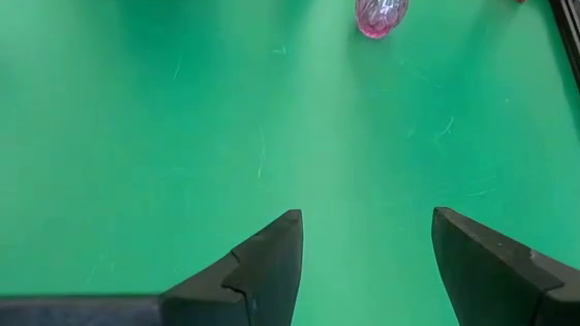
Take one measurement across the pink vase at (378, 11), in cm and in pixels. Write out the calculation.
Real size ≈ 5.7 cm
Edge pixels: (356, 11), (405, 11)
Size in pixels = 405 - 356 = 49 px
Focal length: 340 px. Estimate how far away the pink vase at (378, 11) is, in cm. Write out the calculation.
Depth = focal length · real size / size in pixels = 340 · 5.7 / 49 = 39.6 cm
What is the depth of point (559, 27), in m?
0.489
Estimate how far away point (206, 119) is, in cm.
34.8
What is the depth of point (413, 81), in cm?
41.2
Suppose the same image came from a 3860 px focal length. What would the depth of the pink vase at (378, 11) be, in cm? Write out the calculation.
Depth = focal length · real size / size in pixels = 3860 · 5.7 / 49 = 449.0 cm
